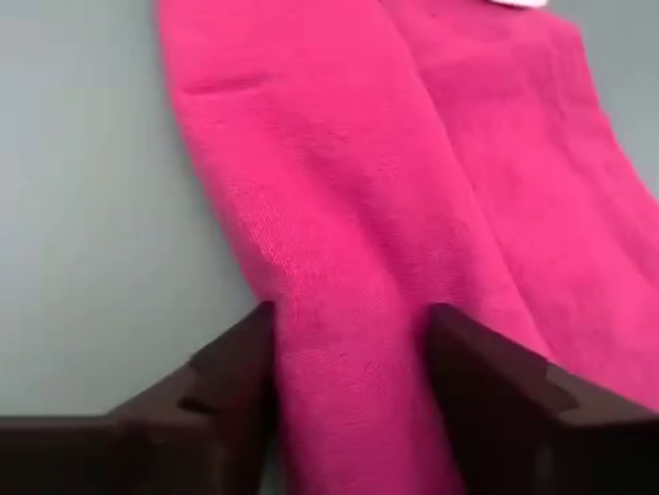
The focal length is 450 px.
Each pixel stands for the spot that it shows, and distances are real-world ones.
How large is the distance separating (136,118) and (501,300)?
0.345ft

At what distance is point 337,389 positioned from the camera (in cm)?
9.3

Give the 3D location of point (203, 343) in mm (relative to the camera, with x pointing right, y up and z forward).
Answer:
(-30, -23, 104)

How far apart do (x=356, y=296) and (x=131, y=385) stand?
0.055m

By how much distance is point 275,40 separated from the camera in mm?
123

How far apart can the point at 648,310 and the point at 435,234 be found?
0.217 feet

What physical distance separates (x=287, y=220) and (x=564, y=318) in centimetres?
7.7

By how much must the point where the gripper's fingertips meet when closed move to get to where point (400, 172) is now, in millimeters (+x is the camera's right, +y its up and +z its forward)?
(12, 38, 3)

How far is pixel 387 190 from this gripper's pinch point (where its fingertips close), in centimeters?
3.4

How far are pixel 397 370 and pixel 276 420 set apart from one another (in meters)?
0.028

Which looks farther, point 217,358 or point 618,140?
point 618,140

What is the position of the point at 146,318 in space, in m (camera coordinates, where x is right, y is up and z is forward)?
(-0.044, -0.017, 0.103)

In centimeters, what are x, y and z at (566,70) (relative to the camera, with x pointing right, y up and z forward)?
(7.5, 5.6, 14.3)

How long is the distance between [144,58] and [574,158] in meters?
0.130

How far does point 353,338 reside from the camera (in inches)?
3.82

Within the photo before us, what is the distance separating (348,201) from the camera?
0.110m

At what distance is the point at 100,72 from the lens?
0.120 meters

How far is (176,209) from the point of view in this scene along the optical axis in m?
0.112

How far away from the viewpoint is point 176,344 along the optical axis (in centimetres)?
10.3

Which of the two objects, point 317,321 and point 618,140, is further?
point 618,140

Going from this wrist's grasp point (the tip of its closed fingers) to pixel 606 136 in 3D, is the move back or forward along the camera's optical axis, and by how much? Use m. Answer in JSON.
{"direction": "forward", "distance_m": 0.031}

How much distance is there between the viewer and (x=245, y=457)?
72 millimetres

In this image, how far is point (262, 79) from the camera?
4.64 inches

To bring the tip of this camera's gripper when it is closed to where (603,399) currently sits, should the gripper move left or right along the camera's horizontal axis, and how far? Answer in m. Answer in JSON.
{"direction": "right", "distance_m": 0.032}
